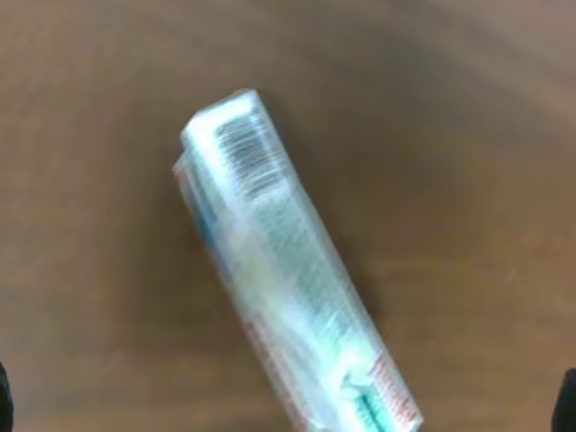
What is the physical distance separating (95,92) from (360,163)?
0.379ft

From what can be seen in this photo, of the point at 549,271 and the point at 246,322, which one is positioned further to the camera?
the point at 549,271

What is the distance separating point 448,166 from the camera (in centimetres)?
26.3

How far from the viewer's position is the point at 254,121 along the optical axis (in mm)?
179

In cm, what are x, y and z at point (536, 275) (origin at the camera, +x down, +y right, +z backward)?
(2.9, 12.0, -26.7)

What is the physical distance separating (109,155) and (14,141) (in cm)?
3.4

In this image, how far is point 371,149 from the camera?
0.251 m

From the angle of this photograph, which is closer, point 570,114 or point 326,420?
point 326,420

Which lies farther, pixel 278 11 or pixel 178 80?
pixel 278 11

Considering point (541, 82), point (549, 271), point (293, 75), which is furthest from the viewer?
point (541, 82)

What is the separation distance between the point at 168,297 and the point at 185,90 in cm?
8.5

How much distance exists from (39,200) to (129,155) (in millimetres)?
37

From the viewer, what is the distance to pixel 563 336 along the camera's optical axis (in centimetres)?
26.5

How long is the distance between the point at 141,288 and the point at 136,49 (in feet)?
0.319

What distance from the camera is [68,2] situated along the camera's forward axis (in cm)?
21.8

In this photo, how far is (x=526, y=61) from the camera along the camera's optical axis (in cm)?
29.6

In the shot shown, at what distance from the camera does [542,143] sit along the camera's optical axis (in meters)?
0.287

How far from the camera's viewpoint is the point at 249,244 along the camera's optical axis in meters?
0.174

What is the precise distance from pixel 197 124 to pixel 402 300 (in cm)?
12.1

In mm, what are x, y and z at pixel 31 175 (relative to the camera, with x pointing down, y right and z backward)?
(-15, -94, -199)

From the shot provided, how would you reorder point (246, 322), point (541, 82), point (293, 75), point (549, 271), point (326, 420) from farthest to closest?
1. point (541, 82)
2. point (549, 271)
3. point (293, 75)
4. point (246, 322)
5. point (326, 420)

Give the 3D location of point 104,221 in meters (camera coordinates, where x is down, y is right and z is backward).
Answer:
(0.002, -0.069, -0.205)

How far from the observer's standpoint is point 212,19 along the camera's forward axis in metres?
0.238
